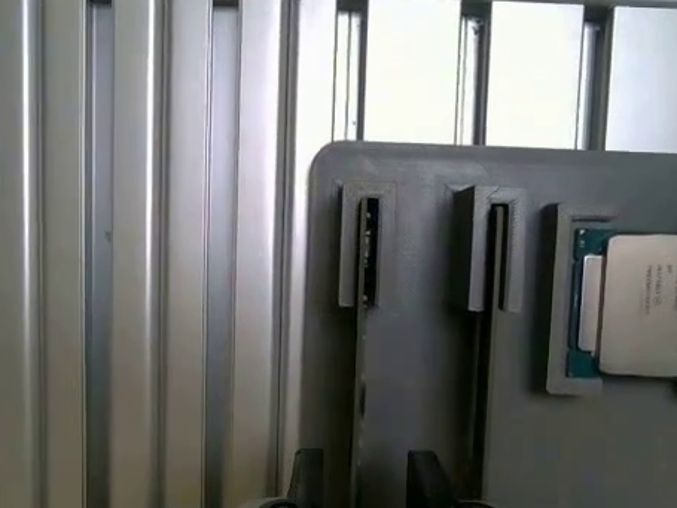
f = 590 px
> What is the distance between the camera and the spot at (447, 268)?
18.6 centimeters.
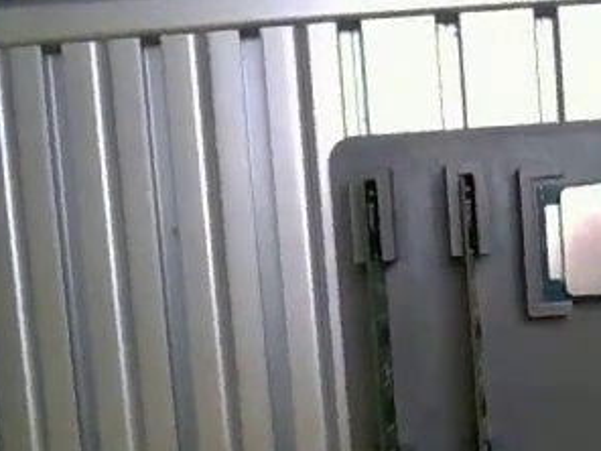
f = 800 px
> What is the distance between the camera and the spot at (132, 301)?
34.1 centimeters.
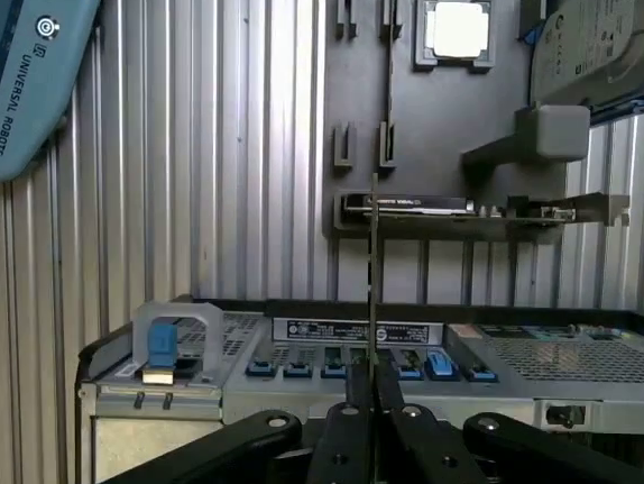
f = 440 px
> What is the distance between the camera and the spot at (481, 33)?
35.2 centimeters.
